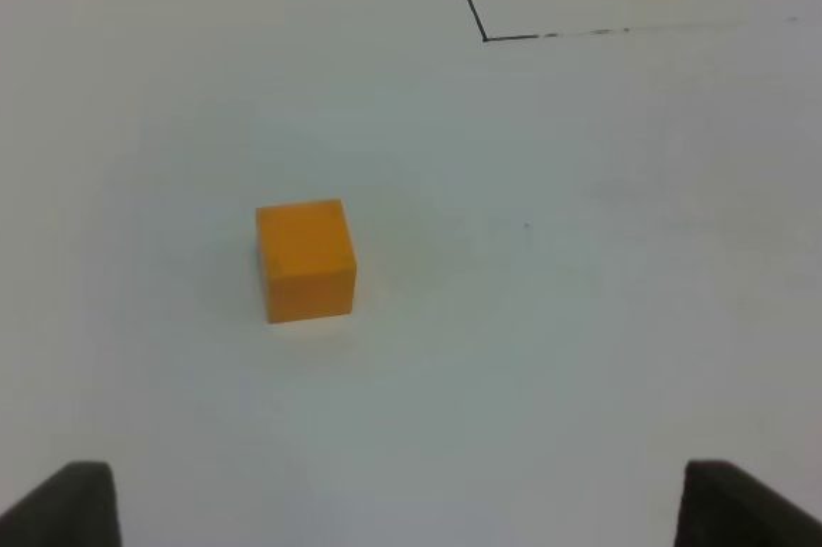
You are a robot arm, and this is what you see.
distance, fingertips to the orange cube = 25.3 cm
